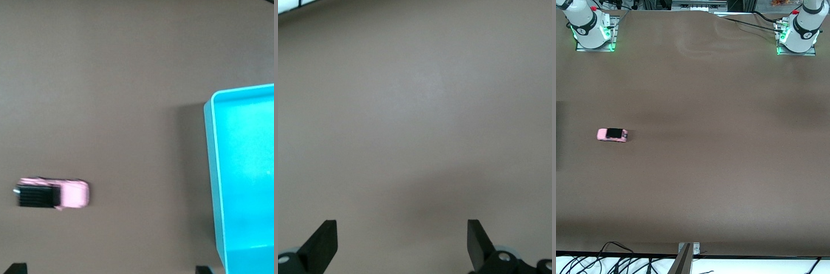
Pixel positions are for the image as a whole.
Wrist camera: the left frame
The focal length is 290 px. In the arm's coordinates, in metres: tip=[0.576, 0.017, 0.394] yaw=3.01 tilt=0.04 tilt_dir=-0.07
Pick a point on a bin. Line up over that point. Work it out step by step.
Bin: pixel (214, 180)
Spot straight below the gripper: (133, 173)
Error right in the picture ~ 0.146 m
Error up in the picture ~ -0.008 m
Picture right, in the arm's axes = (cos(yaw), sin(yaw)) = (cos(3.01), sin(3.01)) = (-0.991, 0.131)
Picture up, in the arm's axes = (-sin(yaw), cos(yaw)) = (-0.131, -0.991)
Move = error right * picture right + error up * picture up = 0.146 * (-0.991, 0.131) + (-0.008) * (-0.131, -0.991) = (-0.144, 0.027) m
Goal = tip + move = (0.576, 0.017) + (-0.144, 0.027) = (0.432, 0.044) m
Distance to move = sqrt((-0.144)**2 + 0.027**2) = 0.147 m
Lined up before moving (within 0.02 m)? 0.147 >= 0.02, so no
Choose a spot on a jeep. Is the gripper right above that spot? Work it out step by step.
Jeep: pixel (54, 194)
Spot straight below the gripper: (133, 173)
Error right in the picture ~ -0.154 m
Error up in the picture ~ -0.038 m
Picture right, in the arm's axes = (cos(yaw), sin(yaw)) = (cos(3.01), sin(3.01)) = (-0.991, 0.131)
Picture up, in the arm's axes = (-sin(yaw), cos(yaw)) = (-0.131, -0.991)
Move = error right * picture right + error up * picture up = -0.154 * (-0.991, 0.131) + (-0.038) * (-0.131, -0.991) = (0.158, 0.017) m
Goal = tip + move = (0.576, 0.017) + (0.158, 0.017) = (0.734, 0.034) m
Distance to move = sqrt(0.158**2 + 0.017**2) = 0.159 m
Lined up (within 0.02 m)? 0.159 >= 0.02, so no
